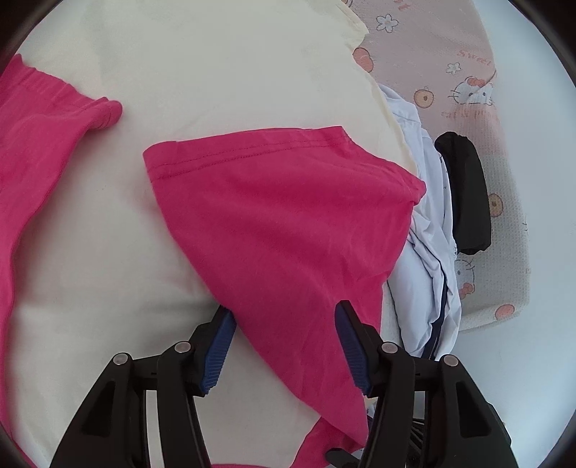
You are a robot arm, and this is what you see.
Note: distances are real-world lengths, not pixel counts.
the spot at x=377, y=158 ↔ the spot at x=138, y=348 distance	23.3 centimetres
the spot at x=285, y=117 camera range	15.7 centimetres
camera range to the spot at x=215, y=219	10.9 centimetres
the spot at x=138, y=348 distance to camera	8.2 centimetres
